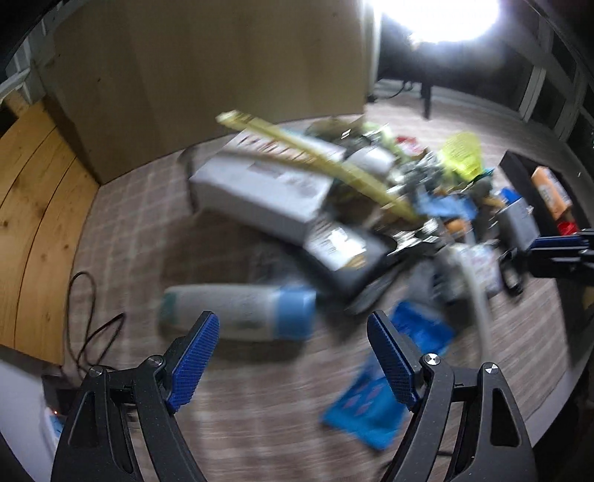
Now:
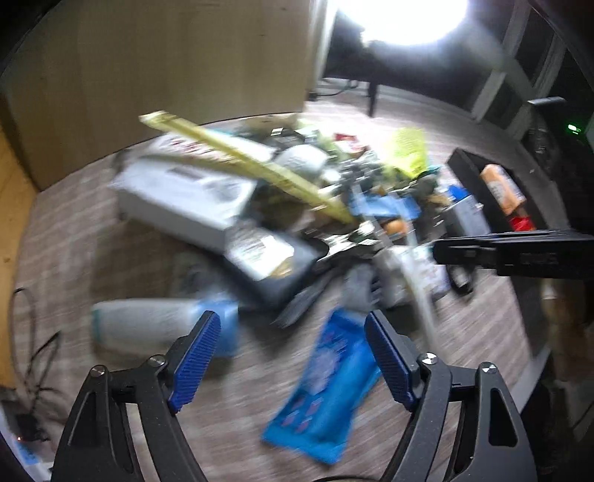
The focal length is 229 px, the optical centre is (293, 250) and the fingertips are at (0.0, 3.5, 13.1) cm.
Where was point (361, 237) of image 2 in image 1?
[425, 235]
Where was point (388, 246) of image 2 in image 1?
[449, 244]
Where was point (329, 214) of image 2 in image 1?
[397, 212]
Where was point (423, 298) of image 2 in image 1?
[478, 295]
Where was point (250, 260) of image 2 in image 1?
[327, 251]
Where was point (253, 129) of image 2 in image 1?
[321, 130]
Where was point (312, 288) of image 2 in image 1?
[382, 280]
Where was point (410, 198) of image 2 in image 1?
[468, 200]
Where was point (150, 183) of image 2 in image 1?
[233, 177]
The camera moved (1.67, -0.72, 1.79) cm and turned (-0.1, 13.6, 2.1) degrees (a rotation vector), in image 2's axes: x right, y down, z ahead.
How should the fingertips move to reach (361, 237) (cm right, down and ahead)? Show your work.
Match in image 1: (425, 235)
Lens distortion: too large to triangulate
Depth by eye ≈ 20.4 cm
Right of the camera = (x - centre x) * depth / focal length = (361 - 293) * 20.4 / 229 = 6.1 cm
Down from the camera = (y - centre y) * depth / focal length = (237 - 250) * 20.4 / 229 = -1.2 cm
From the fingertips = (right, down, depth) - fingertips = (6.1, -1.2, 20.4) - (0.0, 3.5, 13.1) = (6.1, -4.7, 7.3) cm
If I closed now, would that point be between the fingertips? no
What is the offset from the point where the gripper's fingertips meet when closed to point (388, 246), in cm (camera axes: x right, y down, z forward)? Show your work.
Match in image 1: (449, 244)
Lens distortion: too large to triangulate
Depth by eye ≈ 20.7 cm
Right of the camera ≈ 9.1 cm
Down from the camera ≈ -0.4 cm
From the fingertips = (right, down, depth) - fingertips = (9.1, -0.4, 20.7) - (0.0, 3.5, 13.1) = (9.1, -3.9, 7.6) cm
If I closed now, would that point be between the fingertips? no
